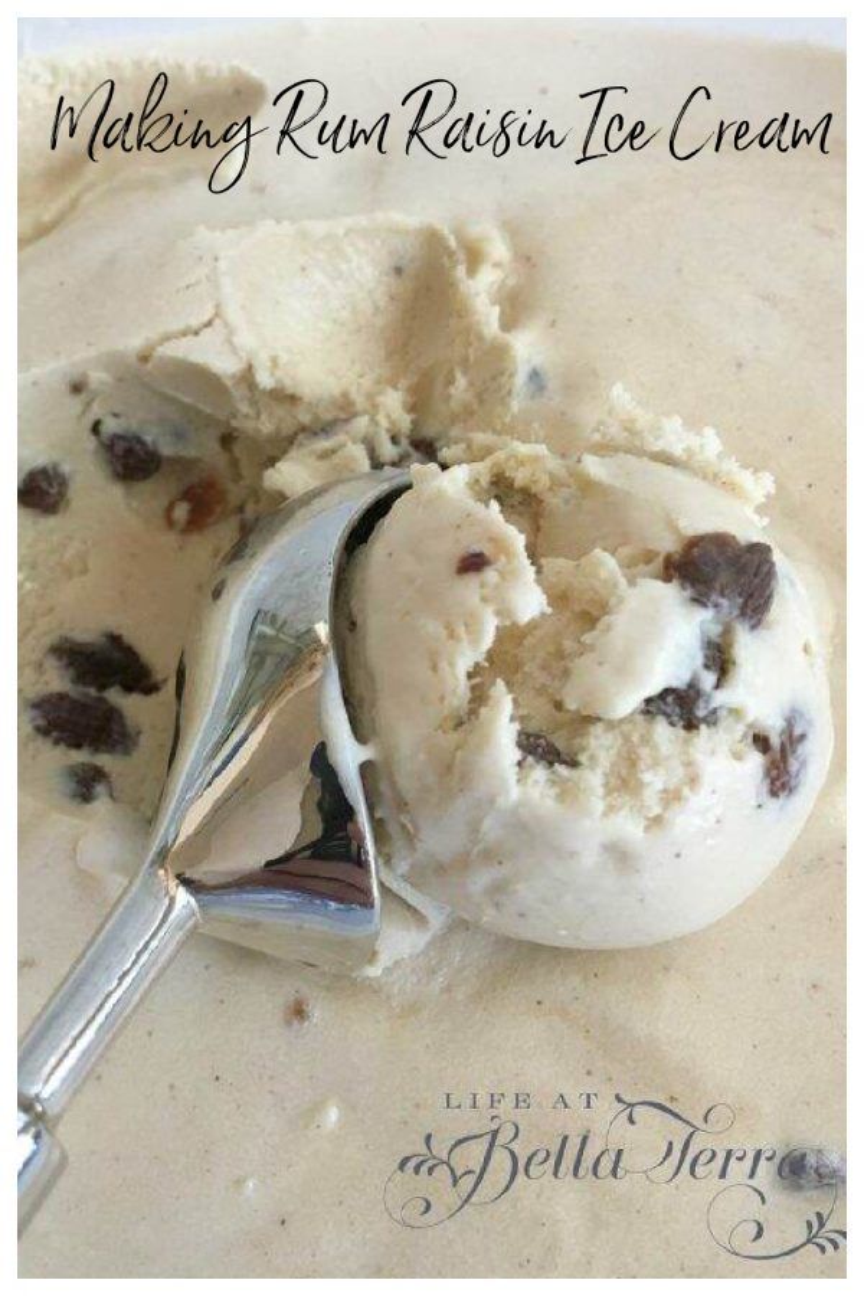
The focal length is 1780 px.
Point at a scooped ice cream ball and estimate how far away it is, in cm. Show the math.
Pixel: (585, 693)
Endpoints: (455, 468), (710, 922)
Size in the image = √((710 - 455)² + (922 - 468)²) = 521 px
Actual size ≈ 5.7 cm
Depth = focal length · actual size / size in the image = 1780 · 5.7 / 521 = 19.5 cm
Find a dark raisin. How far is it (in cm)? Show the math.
Pixel: (104, 664)
Endpoints: (49, 648), (160, 683)
Size in the image = √((160 - 49)² + (683 - 648)²) = 116 px
Actual size ≈ 1.5 cm
Depth = focal length · actual size / size in the image = 1780 · 1.5 / 116 = 23.0 cm
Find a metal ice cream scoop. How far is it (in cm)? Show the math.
Pixel: (236, 801)
Endpoints: (23, 1221), (380, 473)
Size in the image = √((380 - 23)² + (1221 - 473)²) = 829 px
Actual size ≈ 9.3 cm
Depth = focal length · actual size / size in the image = 1780 · 9.3 / 829 = 20.0 cm
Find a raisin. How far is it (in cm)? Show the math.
Pixel: (726, 575)
Endpoints: (667, 553), (772, 596)
Size in the image = √((772 - 667)² + (596 - 553)²) = 113 px
Actual size ≈ 1.2 cm
Depth = focal length · actual size / size in the image = 1780 · 1.2 / 113 = 18.9 cm
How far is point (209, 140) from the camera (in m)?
0.24
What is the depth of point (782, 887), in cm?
22.2
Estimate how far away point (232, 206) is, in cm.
23.6
